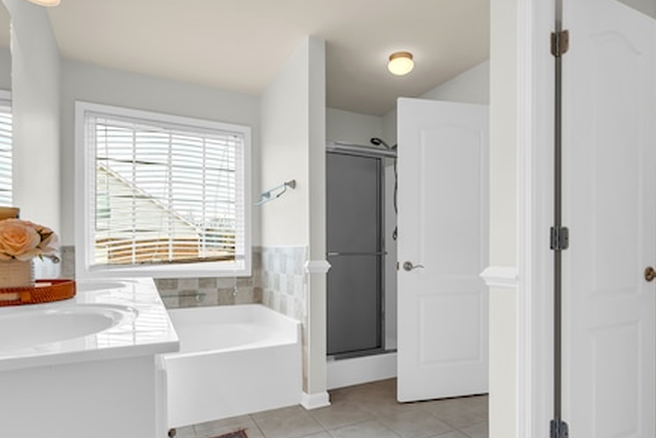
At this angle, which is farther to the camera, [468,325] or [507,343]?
[468,325]

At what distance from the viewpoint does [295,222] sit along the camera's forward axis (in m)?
2.95

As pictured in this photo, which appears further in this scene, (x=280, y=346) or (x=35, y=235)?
(x=280, y=346)

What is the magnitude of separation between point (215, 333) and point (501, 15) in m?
2.81

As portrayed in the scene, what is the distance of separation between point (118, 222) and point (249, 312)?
1.26 metres

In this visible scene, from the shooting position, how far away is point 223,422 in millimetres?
2391

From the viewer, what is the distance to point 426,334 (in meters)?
2.63

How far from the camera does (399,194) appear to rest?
2.71m

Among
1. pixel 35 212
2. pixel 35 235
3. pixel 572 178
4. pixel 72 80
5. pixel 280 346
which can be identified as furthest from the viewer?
pixel 72 80

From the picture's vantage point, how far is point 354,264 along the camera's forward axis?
3.48 metres

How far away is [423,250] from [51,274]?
2.35m

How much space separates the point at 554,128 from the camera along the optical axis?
1553 mm

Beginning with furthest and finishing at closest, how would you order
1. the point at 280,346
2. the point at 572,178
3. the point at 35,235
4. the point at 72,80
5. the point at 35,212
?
the point at 72,80, the point at 280,346, the point at 35,212, the point at 572,178, the point at 35,235

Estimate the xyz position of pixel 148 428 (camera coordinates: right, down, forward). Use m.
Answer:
(-0.33, 0.38, 0.73)

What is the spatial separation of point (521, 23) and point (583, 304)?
1.06 meters

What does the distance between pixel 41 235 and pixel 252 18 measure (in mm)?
1843

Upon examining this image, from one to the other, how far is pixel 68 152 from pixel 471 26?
2.92m

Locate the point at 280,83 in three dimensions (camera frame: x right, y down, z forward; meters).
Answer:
(-0.36, -1.01, 3.27)

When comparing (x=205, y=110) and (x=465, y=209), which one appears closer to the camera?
(x=465, y=209)

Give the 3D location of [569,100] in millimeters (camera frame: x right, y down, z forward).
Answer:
(882, -427, 1510)

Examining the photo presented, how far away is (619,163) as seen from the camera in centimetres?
162

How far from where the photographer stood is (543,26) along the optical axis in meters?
1.52

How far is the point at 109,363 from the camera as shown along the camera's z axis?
28.1 inches
